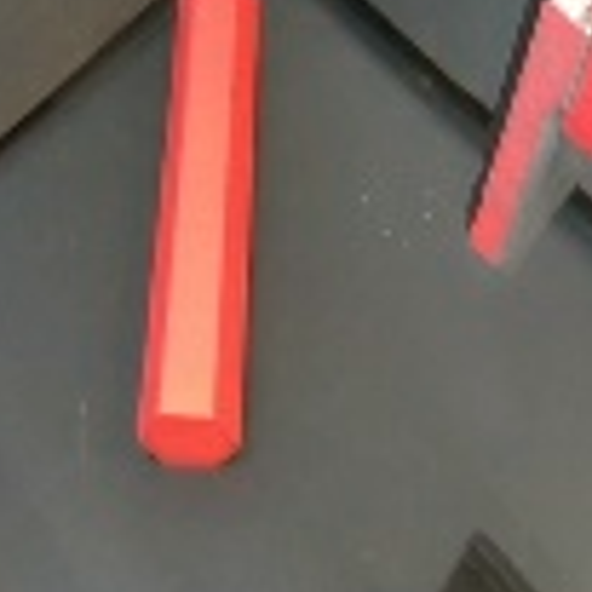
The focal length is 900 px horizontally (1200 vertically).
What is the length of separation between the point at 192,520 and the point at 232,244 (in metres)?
0.069

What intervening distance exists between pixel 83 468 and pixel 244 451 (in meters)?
0.053

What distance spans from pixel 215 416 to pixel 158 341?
2.8 centimetres

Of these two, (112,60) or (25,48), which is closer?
(25,48)

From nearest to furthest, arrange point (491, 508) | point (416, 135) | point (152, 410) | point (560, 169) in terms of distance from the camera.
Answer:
point (560, 169) < point (152, 410) < point (491, 508) < point (416, 135)

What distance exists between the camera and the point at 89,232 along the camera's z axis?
335mm

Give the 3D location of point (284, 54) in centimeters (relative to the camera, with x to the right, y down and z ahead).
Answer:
(-0.5, -7.6, 37.5)

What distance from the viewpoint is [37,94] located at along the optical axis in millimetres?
347

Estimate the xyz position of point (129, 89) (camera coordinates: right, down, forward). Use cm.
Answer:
(-6.9, -6.4, 36.3)

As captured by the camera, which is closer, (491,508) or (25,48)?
(491,508)

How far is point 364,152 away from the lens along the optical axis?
0.357m

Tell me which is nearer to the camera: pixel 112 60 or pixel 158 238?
pixel 158 238

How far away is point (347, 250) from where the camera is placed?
33.8 centimetres

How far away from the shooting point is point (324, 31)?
381 mm

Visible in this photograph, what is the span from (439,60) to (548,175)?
24.8 cm

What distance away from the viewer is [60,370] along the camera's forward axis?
312 mm

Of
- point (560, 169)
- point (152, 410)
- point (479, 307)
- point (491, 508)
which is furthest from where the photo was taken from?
point (479, 307)

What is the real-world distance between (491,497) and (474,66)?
0.421ft

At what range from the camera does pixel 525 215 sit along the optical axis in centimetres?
12.7

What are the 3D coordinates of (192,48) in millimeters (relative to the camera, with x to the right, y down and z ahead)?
(-39, -70, 334)

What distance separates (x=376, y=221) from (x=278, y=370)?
0.061 m

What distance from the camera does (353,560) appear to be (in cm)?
29.3

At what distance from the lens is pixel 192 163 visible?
1.028ft
